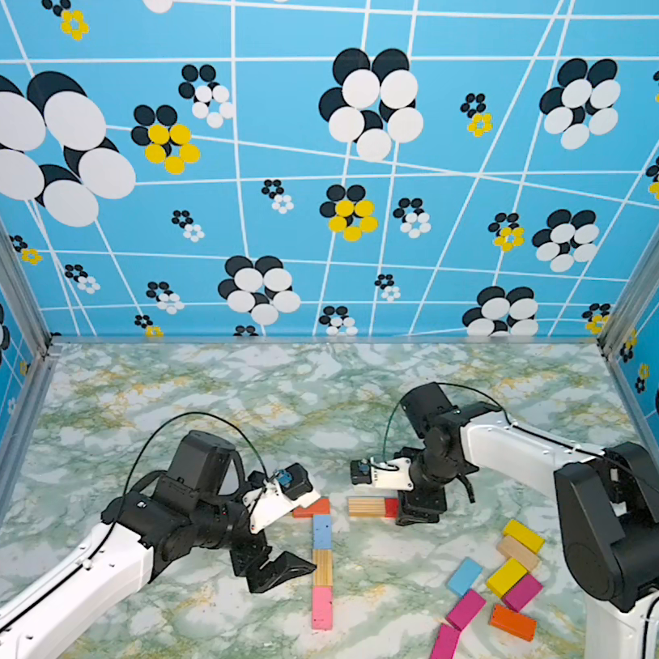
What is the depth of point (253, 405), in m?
1.125
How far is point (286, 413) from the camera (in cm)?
111.6
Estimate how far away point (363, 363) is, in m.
1.194
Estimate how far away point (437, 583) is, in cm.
90.8
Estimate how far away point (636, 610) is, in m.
0.556
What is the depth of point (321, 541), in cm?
93.7
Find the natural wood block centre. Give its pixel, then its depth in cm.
(359, 507), 97.6 cm
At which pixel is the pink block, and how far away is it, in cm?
(321, 598), 88.5 cm
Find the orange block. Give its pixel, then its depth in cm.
(500, 616), 87.9 cm
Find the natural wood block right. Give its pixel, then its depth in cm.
(509, 548), 93.3 cm
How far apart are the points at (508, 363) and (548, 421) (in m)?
0.150
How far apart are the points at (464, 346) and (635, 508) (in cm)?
67.5
